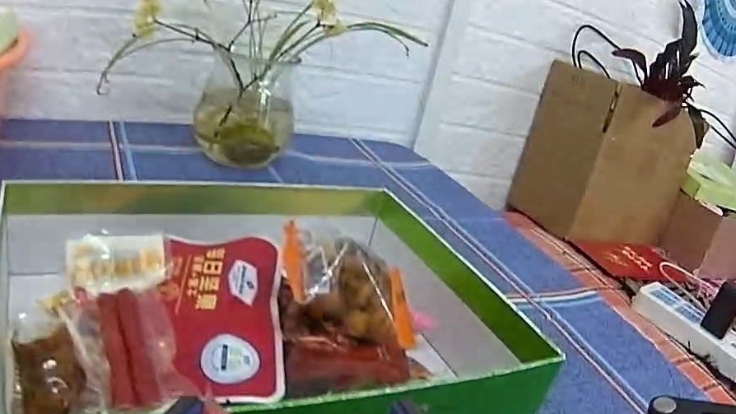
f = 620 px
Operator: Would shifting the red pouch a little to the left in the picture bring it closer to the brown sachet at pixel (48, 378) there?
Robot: yes
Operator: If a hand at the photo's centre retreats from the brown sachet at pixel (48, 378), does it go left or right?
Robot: right
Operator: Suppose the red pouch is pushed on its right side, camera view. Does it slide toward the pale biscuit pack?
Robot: yes
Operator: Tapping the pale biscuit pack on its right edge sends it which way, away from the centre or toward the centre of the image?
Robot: away from the centre
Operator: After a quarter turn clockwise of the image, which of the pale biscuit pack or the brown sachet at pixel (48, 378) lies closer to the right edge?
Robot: the pale biscuit pack
